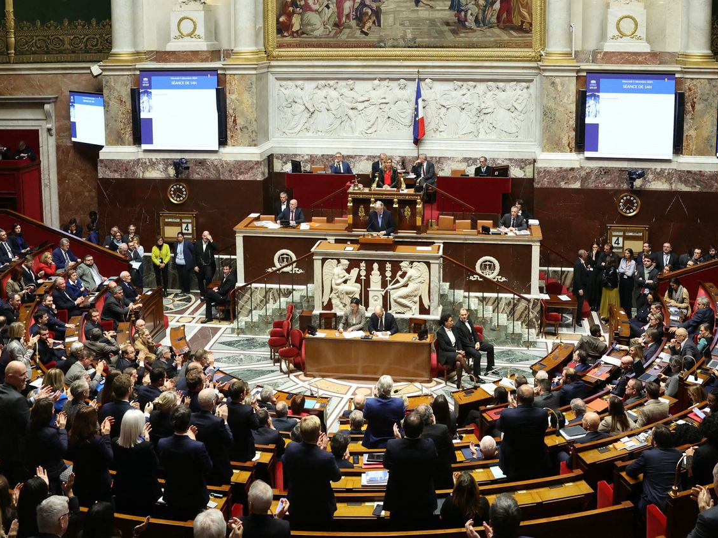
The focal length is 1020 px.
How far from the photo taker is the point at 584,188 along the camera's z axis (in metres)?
20.6

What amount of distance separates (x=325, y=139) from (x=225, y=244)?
3.21 meters

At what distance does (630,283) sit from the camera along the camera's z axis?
1911 centimetres

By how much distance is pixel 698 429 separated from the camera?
28.9ft

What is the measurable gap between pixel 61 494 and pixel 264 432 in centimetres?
257

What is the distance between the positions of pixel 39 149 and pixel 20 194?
60.8 inches

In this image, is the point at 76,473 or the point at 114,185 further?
the point at 114,185

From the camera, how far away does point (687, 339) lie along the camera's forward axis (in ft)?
45.7

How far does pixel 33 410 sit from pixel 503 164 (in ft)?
49.1

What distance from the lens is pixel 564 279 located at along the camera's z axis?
67.6 feet

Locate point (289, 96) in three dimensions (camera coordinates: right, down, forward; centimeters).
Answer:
(-153, -381, 2262)

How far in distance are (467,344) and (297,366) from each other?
2.77m

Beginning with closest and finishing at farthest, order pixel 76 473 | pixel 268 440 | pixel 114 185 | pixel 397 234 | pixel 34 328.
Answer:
pixel 76 473
pixel 268 440
pixel 34 328
pixel 397 234
pixel 114 185

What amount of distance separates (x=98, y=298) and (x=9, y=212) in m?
4.50

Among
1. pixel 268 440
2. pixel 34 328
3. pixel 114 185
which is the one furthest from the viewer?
pixel 114 185

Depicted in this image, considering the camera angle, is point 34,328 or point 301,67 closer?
point 34,328

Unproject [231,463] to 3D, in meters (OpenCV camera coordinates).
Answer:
(-1.13, 1.73, 9.13)

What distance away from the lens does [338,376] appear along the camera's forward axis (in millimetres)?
15975

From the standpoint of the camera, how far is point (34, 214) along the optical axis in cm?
2363

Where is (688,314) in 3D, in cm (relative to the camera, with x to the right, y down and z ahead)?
(546, 76, 1672)

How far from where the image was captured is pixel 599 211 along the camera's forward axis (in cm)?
2062

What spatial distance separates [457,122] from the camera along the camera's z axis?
2202 cm

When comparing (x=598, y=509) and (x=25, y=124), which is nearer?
(x=598, y=509)
